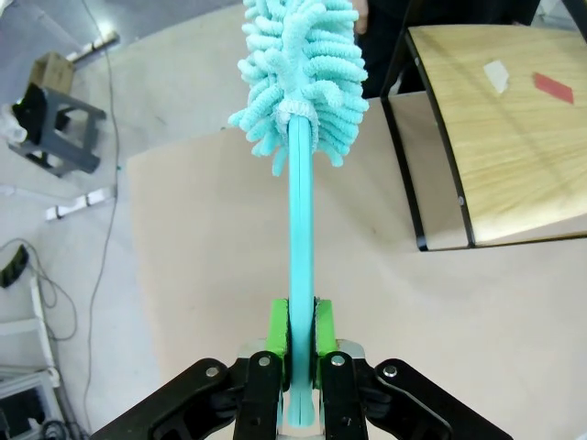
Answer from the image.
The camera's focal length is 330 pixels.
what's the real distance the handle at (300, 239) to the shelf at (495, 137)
Looks like 20.8 centimetres.

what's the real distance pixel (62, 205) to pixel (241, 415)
Looks like 181.4 centimetres.

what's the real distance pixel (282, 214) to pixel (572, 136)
Looks like 34.2 centimetres.

